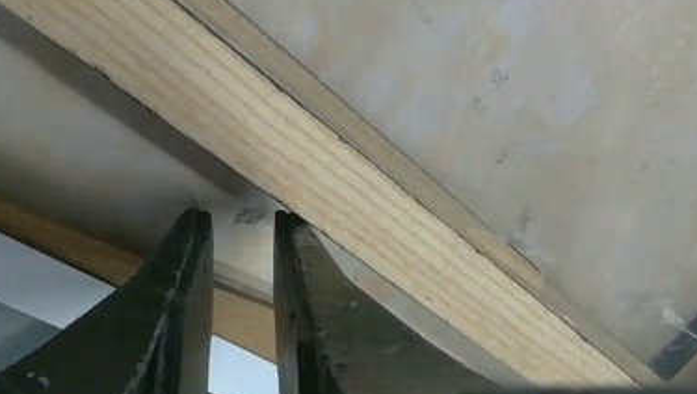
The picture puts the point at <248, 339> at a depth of 0.167 m.
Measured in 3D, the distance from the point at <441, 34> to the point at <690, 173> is 0.089 m.
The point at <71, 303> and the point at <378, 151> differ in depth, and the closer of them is the point at <71, 303>.
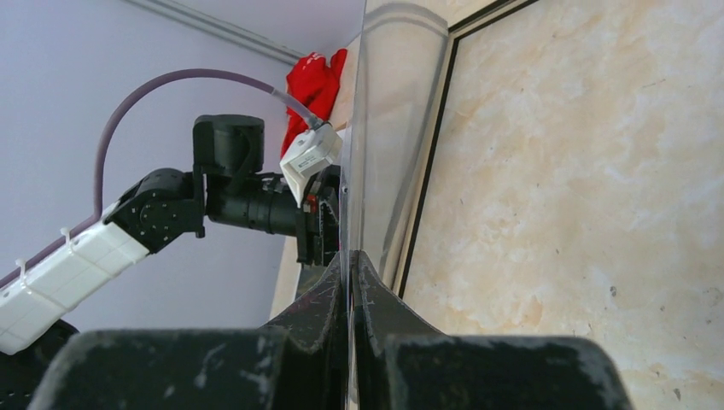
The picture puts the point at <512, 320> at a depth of 0.276 m.
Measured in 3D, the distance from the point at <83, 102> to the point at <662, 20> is 0.911 m.
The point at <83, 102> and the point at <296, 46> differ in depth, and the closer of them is the point at <83, 102>.
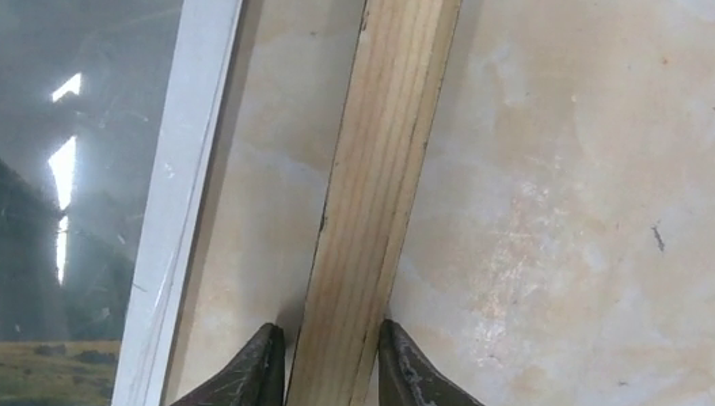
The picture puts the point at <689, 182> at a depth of 0.141 m.
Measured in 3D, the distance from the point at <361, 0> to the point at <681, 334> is 0.115 m.
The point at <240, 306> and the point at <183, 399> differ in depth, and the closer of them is the point at <183, 399>.
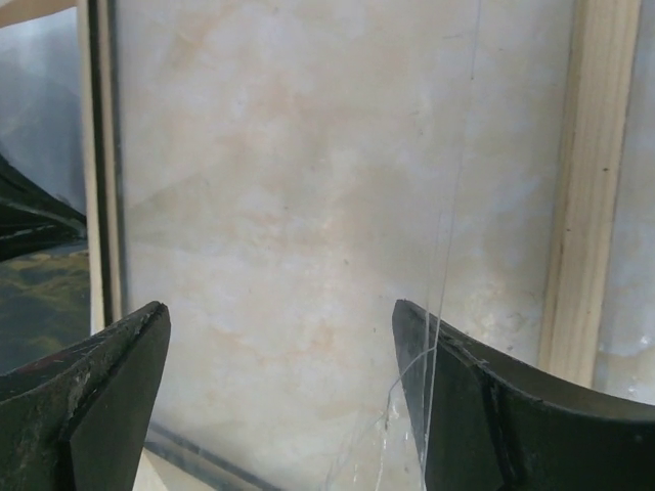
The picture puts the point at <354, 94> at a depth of 0.226 m.
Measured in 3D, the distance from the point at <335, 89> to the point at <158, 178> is 0.154 m.
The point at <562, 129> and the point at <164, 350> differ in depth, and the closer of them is the point at <164, 350>.
